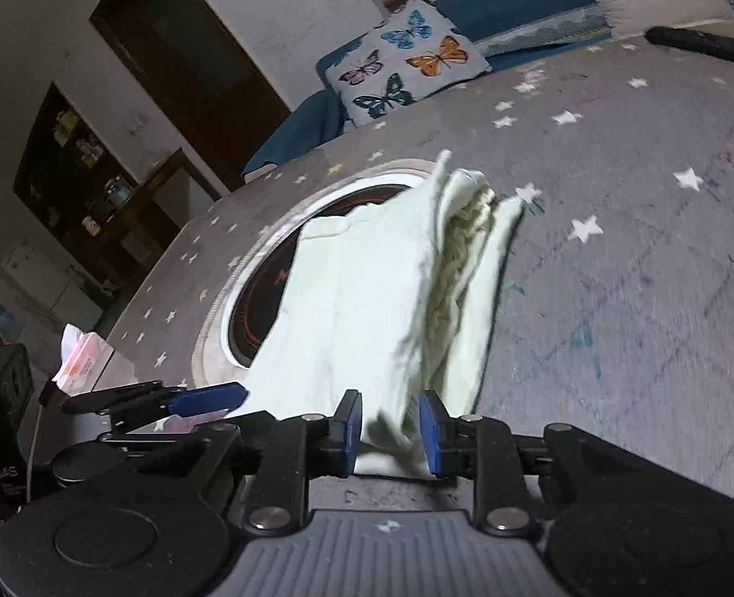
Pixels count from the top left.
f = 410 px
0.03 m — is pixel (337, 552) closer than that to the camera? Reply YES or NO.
NO

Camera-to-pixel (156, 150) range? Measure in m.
I'd say 2.73 m.

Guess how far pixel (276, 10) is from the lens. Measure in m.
The depth is 1.74 m.

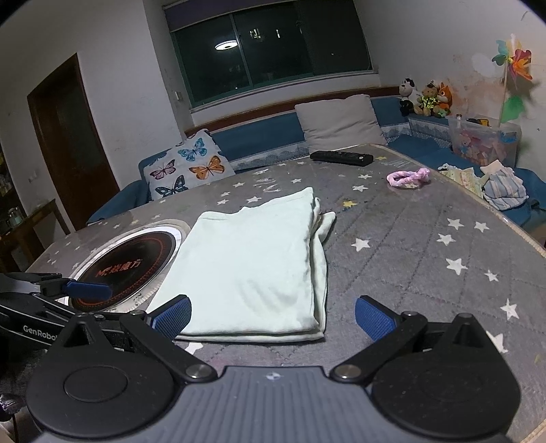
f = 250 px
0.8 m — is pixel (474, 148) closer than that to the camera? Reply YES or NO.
NO

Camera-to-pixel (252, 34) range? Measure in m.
I'd say 2.08 m.

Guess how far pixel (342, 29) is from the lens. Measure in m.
The depth is 2.04 m.

